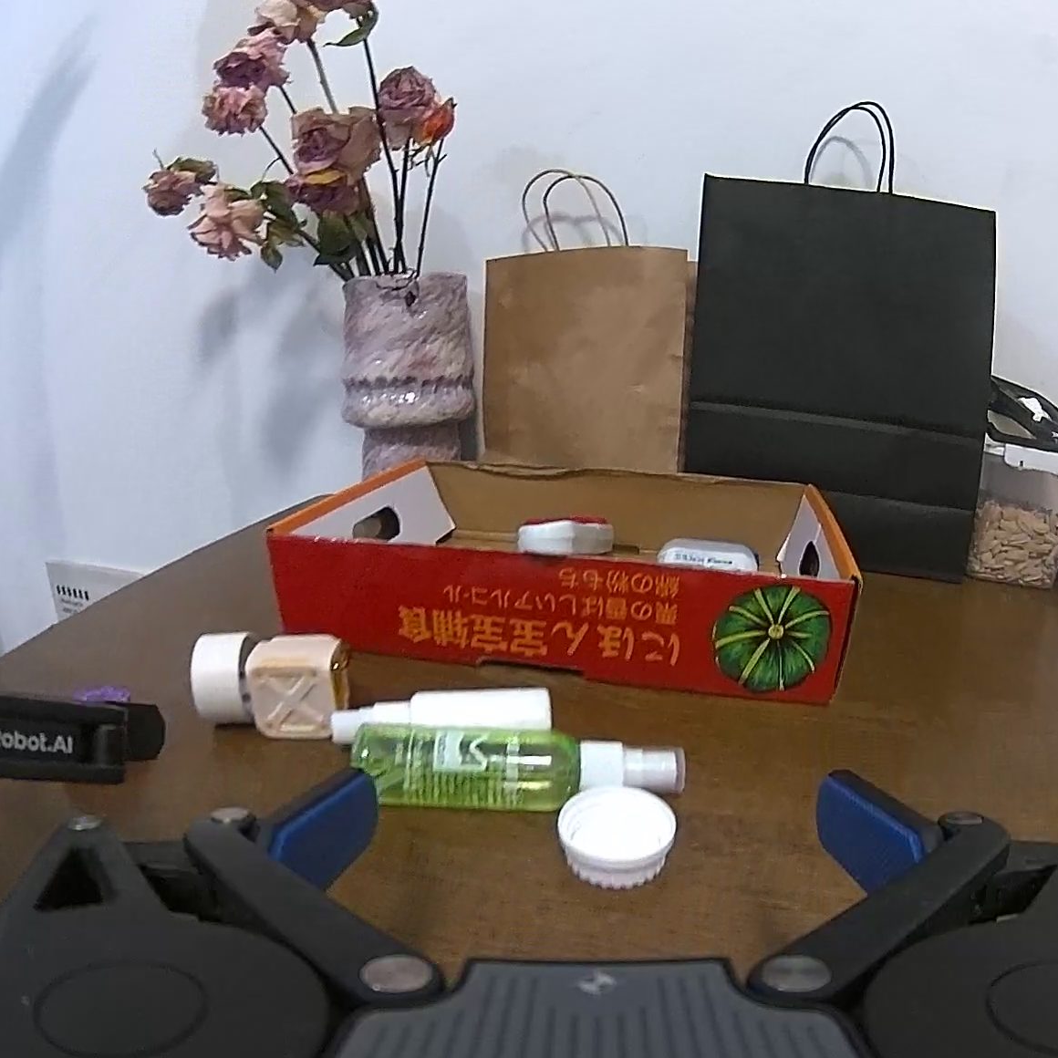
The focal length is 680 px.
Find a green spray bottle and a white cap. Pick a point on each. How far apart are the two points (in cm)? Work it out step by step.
Green spray bottle: pixel (489, 769), depth ≈ 24.7 cm
White cap: pixel (618, 837), depth ≈ 22.9 cm
Offset in the image plane ≈ 5.2 cm
Depth offset = 24.7 - 22.9 = 1.8 cm
Distance = √(offset in the image plane² + depth offset²) = √(5.2² + 1.8²) = 5.5 cm
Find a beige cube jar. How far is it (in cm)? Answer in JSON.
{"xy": [295, 698], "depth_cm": 29.1}
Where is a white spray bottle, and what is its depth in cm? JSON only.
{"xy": [452, 711], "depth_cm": 28.2}
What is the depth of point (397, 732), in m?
0.254
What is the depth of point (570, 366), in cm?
60.2
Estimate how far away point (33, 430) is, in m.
0.898
